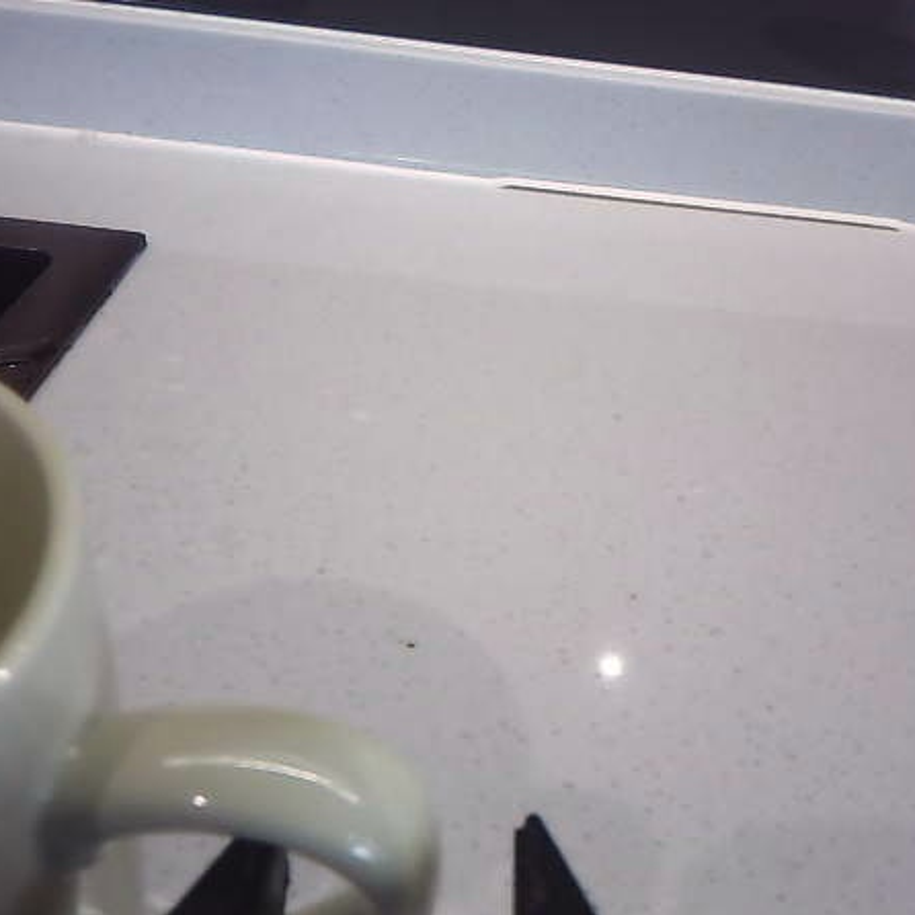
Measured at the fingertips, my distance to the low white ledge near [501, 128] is 389 mm.
